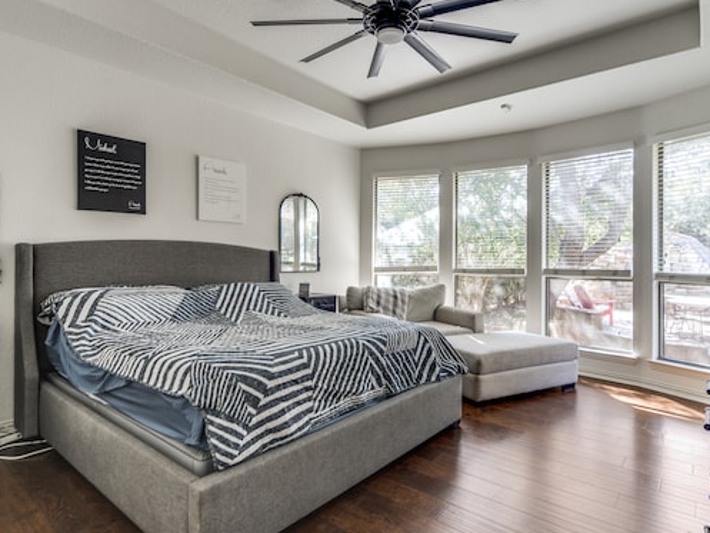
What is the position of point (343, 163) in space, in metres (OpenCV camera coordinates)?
(-0.15, -1.27, 5.32)

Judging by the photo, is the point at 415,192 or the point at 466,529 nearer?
the point at 466,529

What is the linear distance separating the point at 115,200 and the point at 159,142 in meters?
0.64

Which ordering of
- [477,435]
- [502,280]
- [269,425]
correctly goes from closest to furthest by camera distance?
[269,425] → [477,435] → [502,280]

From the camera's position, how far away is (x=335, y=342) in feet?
7.11

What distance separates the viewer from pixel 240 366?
5.61ft

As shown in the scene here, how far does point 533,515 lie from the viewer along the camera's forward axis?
1.98 metres

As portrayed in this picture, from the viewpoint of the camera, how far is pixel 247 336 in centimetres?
239

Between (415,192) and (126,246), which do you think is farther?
(415,192)

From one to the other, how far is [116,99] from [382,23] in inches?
85.6

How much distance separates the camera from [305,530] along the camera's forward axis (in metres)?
1.83

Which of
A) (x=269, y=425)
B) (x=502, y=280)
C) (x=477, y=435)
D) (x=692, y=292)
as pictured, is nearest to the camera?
(x=269, y=425)

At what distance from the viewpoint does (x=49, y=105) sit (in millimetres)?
2899

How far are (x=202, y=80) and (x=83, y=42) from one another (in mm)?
828

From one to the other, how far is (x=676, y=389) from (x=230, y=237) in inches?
166

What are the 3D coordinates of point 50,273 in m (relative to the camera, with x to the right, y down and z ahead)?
(-2.03, 0.05, 2.82)

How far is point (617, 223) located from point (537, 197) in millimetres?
805

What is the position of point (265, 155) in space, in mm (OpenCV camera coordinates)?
(-929, -1143, 4382)

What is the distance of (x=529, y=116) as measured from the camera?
14.0 ft

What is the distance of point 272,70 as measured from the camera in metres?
3.60

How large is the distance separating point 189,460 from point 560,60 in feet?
12.2

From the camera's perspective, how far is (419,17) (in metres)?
2.33
